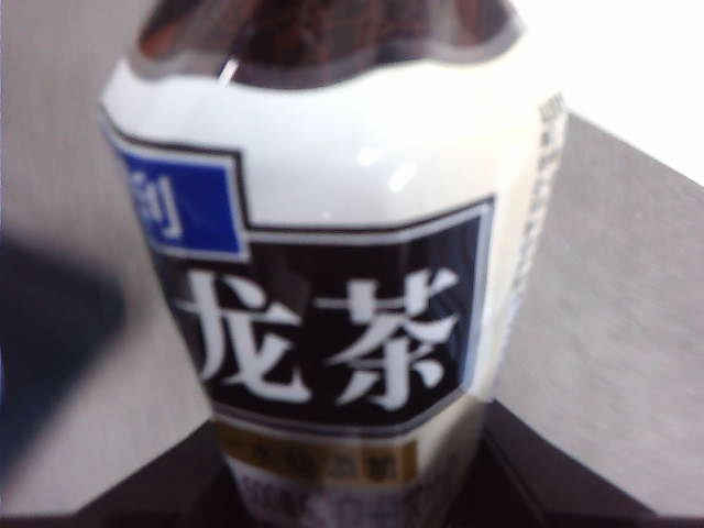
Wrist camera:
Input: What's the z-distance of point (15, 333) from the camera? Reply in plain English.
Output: Depth: 252 mm.
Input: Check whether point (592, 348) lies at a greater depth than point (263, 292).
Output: Yes.
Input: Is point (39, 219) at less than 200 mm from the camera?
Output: No.
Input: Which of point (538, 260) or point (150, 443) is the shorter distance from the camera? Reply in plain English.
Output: Point (150, 443) sits closer.
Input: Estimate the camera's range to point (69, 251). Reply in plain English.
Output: That's 285 mm.
